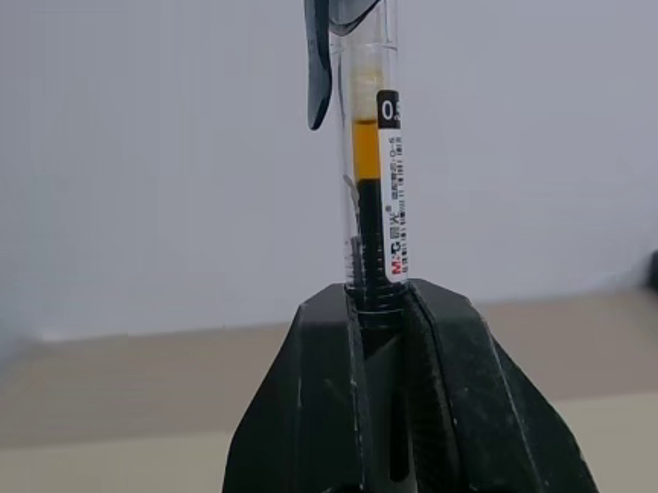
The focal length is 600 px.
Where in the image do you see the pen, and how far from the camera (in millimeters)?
[361,111], 97 millimeters

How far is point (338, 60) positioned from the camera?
0.098 m

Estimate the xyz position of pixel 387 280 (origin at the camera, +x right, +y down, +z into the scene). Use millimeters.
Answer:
(9, 6, 97)

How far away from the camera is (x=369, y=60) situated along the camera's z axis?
9.6 centimetres

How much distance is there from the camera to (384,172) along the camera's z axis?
97 mm

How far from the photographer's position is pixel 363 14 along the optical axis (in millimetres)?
96

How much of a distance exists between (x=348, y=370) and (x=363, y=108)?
0.149 feet

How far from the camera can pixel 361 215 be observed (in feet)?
0.320

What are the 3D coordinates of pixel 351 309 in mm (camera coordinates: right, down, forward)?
(3, 10, 91)

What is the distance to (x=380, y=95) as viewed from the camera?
9.7cm

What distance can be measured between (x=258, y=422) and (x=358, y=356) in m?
0.016

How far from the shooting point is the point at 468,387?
0.067 m

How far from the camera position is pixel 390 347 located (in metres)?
0.094
